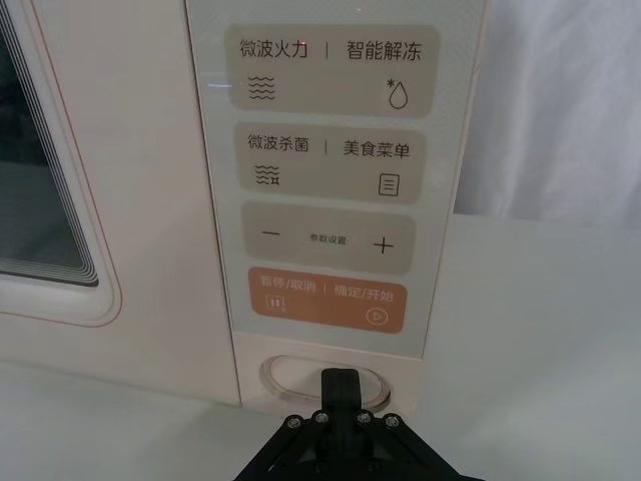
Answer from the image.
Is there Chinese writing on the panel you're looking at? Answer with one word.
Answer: Yes
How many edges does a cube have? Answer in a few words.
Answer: Twelve edges
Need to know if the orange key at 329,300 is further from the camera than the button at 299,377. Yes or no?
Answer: No
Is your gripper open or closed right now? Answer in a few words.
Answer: It looks closed.
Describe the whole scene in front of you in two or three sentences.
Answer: The front of a pale microwave oven faces me, with part of its dark door window on the left and a control panel with Chinese labels in the middle. The panel has three beige touch areas above an orange one, and an oval button sits below them. My black gripper reaches up from the bottom, and there is a white surface and some pale fabric to the right.
